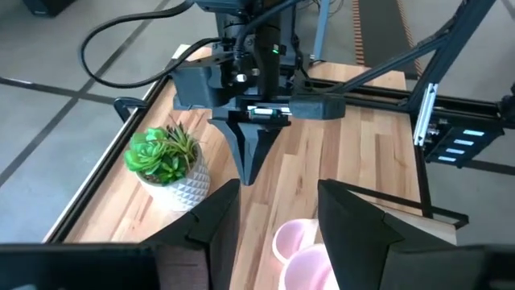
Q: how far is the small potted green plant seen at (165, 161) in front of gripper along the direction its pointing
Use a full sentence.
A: To be level with the small potted green plant seen at (165, 161), the gripper must still advance 0.341 meters.
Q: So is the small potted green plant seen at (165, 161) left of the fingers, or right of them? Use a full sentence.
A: With the gripper as reference, the small potted green plant seen at (165, 161) sits to the left.
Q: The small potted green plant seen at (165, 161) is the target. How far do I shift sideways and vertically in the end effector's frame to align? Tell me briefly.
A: Move 0.183 meters to the left and 0.131 meters down.
